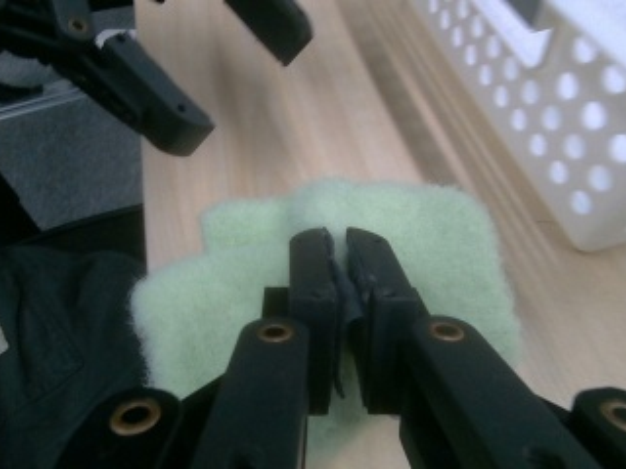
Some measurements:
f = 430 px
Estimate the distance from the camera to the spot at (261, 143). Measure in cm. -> 21.8
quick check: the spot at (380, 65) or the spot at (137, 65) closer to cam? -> spot at (137, 65)
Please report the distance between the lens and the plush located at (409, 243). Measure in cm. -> 13.0
